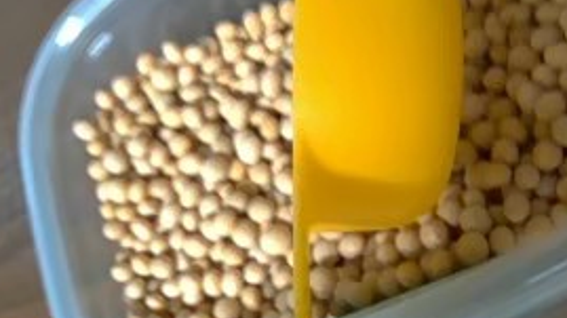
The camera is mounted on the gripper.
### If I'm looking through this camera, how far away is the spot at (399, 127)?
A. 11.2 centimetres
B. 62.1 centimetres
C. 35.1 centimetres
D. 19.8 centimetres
A. 11.2 centimetres

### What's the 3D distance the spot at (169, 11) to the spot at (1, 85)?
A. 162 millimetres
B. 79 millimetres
A. 162 millimetres

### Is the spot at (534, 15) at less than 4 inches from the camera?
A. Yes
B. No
B. No

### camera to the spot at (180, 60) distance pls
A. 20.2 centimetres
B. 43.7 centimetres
A. 20.2 centimetres

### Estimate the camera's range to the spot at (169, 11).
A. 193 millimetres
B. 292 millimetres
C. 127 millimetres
A. 193 millimetres

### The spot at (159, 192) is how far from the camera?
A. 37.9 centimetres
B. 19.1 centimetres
B. 19.1 centimetres

